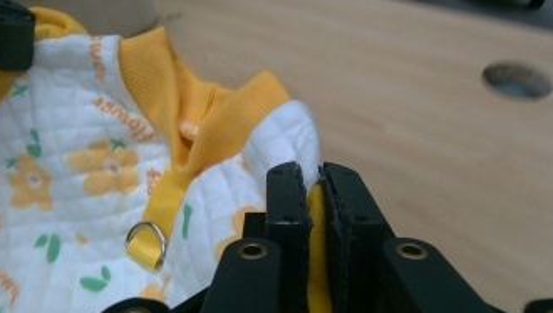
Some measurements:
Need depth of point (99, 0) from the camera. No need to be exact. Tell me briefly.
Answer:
Somewhere near 32 centimeters.
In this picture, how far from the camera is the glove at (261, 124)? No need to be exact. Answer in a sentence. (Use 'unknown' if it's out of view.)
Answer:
unknown
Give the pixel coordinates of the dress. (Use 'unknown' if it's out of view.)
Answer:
(31, 213)
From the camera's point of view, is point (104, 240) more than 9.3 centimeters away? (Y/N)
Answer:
Y
